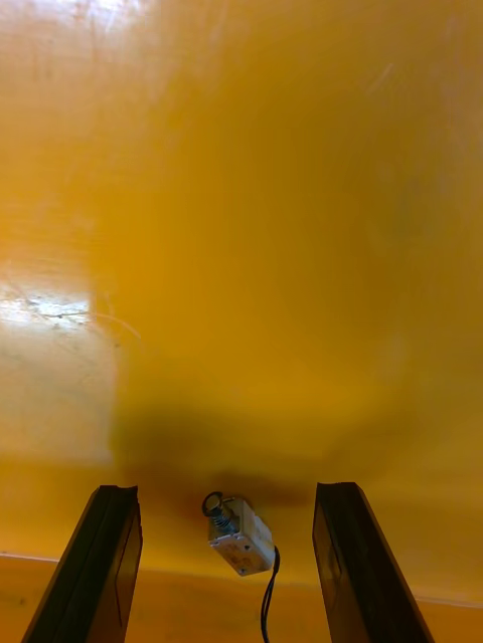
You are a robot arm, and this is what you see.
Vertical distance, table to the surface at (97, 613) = 36 mm
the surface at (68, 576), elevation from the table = 30 mm
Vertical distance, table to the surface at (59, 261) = 0 mm
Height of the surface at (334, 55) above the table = 0 mm
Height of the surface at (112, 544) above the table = 23 mm
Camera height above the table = 66 mm
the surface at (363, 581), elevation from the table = 30 mm
